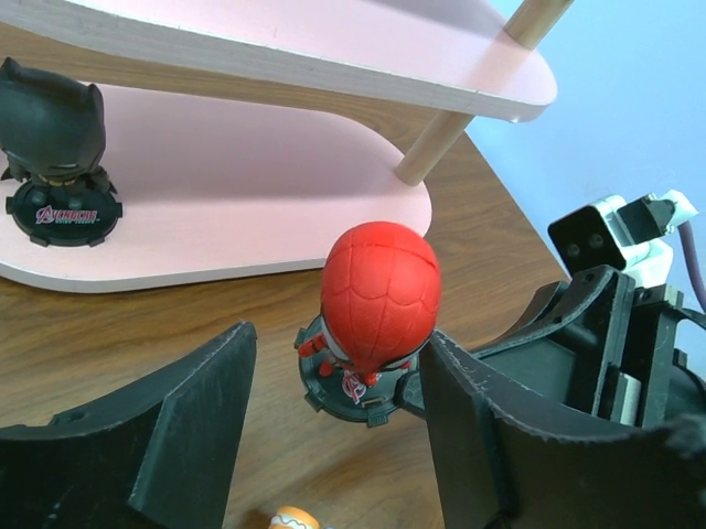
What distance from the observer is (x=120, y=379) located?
0.828 ft

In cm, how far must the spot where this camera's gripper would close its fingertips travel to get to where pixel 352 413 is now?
4.6

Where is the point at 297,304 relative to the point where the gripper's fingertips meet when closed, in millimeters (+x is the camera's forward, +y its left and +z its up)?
(191, 41, -4)

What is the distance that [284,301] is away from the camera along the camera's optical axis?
336mm

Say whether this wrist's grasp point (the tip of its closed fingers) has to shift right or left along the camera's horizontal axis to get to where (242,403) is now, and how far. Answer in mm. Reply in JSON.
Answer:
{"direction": "left", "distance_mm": 28}

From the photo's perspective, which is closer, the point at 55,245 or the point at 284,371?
the point at 55,245

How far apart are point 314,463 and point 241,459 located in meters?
0.048

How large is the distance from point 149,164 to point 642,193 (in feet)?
1.810

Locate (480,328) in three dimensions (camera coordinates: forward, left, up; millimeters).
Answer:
(425, -119, -60)

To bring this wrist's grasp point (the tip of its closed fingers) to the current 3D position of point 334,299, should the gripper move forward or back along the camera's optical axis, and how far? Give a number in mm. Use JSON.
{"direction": "back", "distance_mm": 33}

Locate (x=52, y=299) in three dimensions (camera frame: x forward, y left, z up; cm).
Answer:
(25.8, 18.7, -1.9)

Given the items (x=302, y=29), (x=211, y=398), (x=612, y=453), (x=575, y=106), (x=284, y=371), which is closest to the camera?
(x=612, y=453)

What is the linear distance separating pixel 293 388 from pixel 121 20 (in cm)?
23.4

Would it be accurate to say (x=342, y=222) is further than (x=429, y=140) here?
No

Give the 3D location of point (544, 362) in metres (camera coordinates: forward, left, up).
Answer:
(0.198, -0.085, -0.043)

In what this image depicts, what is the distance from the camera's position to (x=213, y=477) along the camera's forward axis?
0.107 m

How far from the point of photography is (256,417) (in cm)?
27.7

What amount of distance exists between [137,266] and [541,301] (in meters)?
0.241

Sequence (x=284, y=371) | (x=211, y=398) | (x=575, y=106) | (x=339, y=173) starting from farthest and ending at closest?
(x=575, y=106) → (x=339, y=173) → (x=284, y=371) → (x=211, y=398)

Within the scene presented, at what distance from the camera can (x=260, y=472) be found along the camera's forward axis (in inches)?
10.24

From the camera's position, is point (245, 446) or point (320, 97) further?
point (320, 97)

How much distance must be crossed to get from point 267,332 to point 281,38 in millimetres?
203

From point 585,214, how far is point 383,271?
0.185 metres

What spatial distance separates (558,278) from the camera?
21.69 inches

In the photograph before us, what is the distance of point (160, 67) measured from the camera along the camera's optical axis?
41.3 centimetres

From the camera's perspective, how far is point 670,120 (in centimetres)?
49.7

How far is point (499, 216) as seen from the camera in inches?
22.20
